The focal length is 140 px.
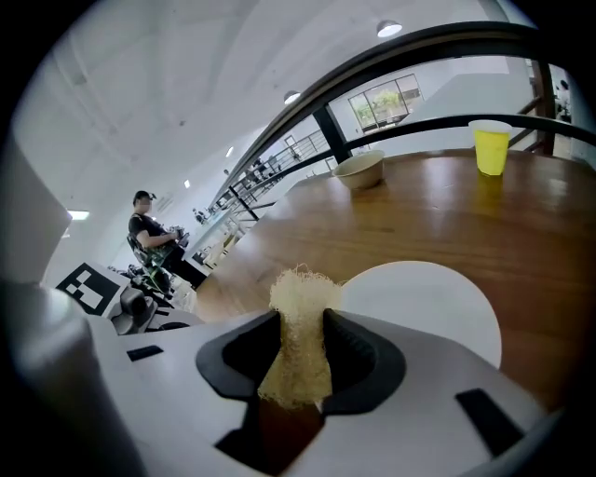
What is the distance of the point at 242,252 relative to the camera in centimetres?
38.6

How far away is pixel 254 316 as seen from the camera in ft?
0.28

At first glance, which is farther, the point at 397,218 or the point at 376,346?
the point at 397,218

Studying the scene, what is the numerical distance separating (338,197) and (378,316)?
254mm

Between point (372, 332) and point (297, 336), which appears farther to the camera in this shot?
point (297, 336)

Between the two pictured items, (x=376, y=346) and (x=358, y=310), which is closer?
(x=376, y=346)

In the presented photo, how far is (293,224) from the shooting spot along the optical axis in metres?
0.33

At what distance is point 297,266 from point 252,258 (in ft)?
0.49

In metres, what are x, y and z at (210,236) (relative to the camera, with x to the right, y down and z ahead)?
(-1.040, -0.043, 1.471)

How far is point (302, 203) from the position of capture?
0.39 m

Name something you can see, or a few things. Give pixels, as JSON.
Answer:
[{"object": "person", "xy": [149, 238]}]

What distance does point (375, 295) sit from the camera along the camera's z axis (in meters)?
0.12

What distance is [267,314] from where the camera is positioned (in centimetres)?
9.1

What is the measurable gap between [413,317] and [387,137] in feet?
1.60

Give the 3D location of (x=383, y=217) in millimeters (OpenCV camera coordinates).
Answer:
(122, -33, 189)

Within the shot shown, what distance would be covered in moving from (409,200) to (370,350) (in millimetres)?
217

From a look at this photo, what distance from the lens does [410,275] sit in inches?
4.28

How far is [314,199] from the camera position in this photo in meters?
0.37
